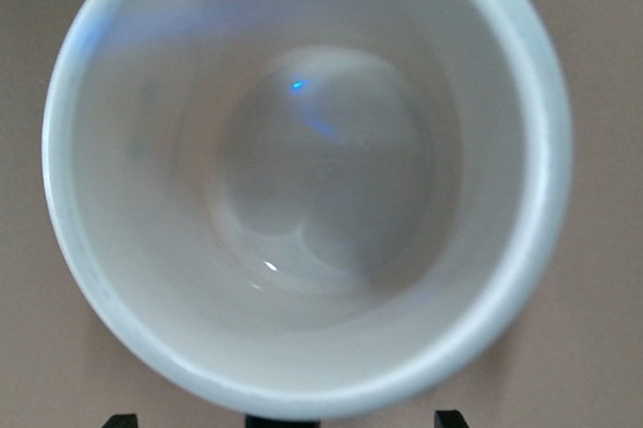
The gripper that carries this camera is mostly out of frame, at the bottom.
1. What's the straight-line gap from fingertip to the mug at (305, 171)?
8.2 centimetres
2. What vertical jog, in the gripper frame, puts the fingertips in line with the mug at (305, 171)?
8.1 centimetres up
